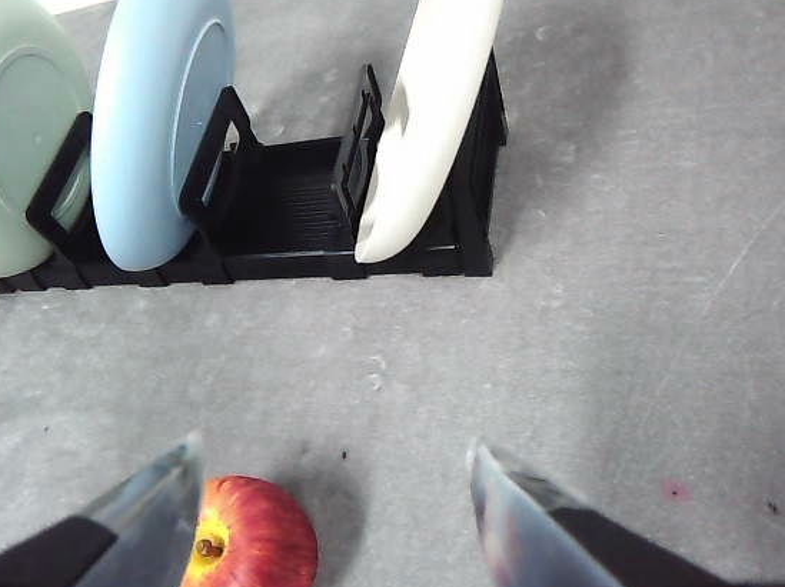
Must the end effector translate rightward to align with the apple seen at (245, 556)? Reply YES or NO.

NO

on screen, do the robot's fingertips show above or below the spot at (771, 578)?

Above.

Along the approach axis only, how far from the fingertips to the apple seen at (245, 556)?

About 0.102m.

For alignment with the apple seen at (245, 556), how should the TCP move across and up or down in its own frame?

0.039m to the left and 0.112m down.

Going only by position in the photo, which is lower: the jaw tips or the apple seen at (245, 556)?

The apple seen at (245, 556).

